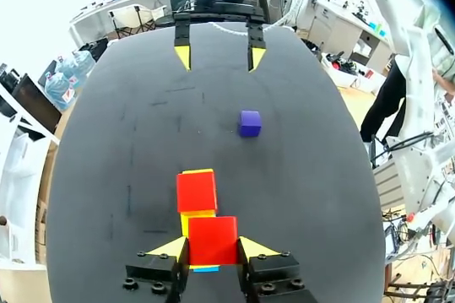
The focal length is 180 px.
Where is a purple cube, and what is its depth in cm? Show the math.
Location: (250, 125)
Opposite edges: (250, 110), (250, 136)
Size in the image = 136 - 110 = 26 px
Actual size: about 4.1 cm
Depth = focal length * actual size / size in the image = 180 * 4.1 / 26 = 28.4 cm
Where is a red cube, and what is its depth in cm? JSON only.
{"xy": [213, 235], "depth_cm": 10.2}
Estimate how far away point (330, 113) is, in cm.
30.7
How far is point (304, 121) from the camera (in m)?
0.299
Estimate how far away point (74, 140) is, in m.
0.300
